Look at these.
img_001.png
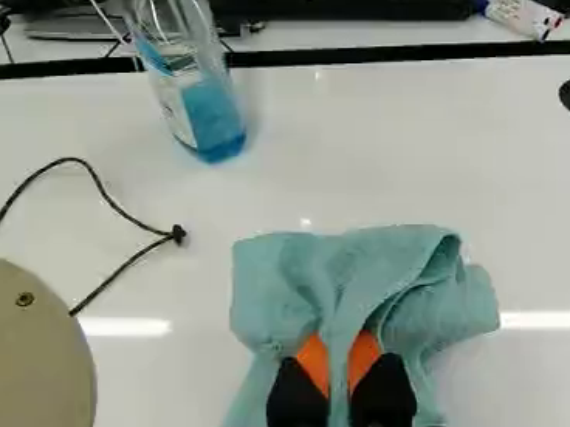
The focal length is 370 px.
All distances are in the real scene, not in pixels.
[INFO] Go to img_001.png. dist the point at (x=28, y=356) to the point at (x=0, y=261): 11.1 cm
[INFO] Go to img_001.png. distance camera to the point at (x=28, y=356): 28.5 cm
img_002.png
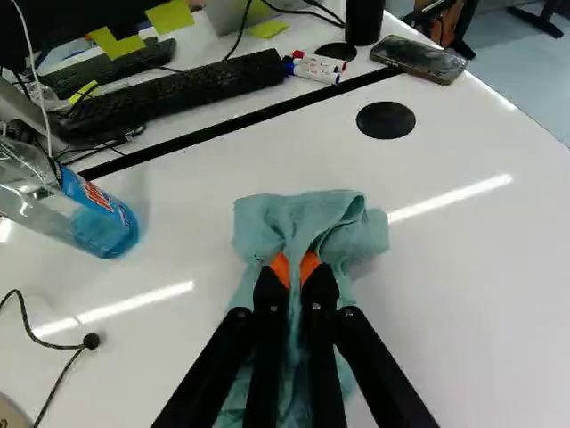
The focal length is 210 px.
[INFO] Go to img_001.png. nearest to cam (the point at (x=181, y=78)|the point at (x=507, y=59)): The point at (x=181, y=78)
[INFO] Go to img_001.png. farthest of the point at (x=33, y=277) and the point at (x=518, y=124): The point at (x=518, y=124)
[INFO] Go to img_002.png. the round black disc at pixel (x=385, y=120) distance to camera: 33.9 cm
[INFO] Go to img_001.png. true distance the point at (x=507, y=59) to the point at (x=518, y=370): 41.7 cm
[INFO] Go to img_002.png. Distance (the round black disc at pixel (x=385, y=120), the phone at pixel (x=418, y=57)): 16.6 cm
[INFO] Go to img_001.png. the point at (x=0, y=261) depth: 35.6 cm
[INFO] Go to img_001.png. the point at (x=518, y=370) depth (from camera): 23.2 cm
